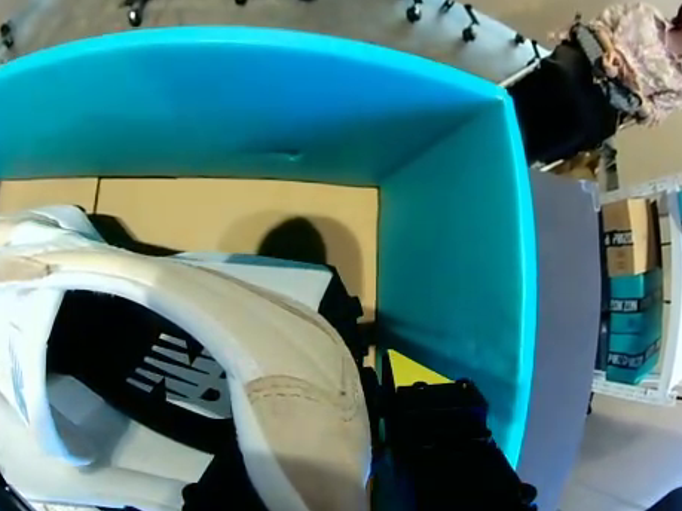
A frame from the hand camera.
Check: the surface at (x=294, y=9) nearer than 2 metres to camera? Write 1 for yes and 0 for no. 1
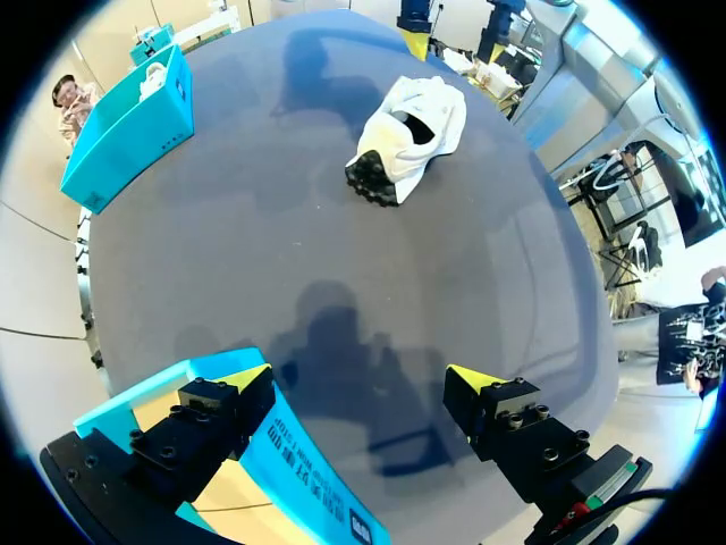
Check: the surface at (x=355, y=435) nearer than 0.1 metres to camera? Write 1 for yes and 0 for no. 0
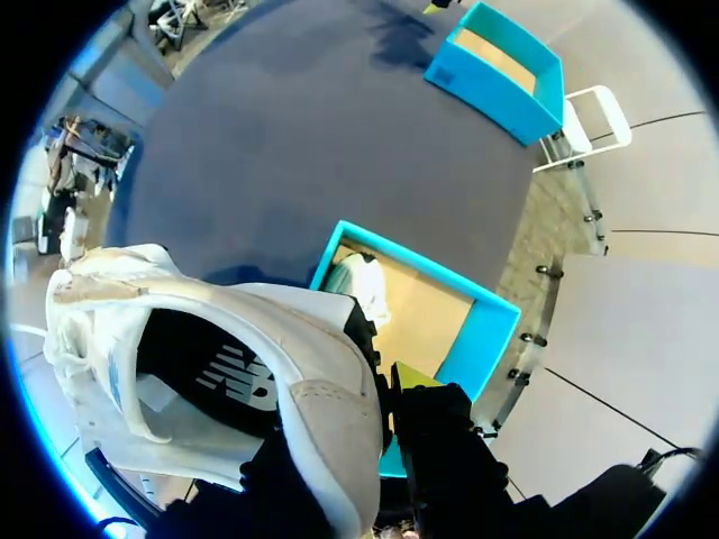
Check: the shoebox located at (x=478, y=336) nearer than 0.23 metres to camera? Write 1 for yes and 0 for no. 0
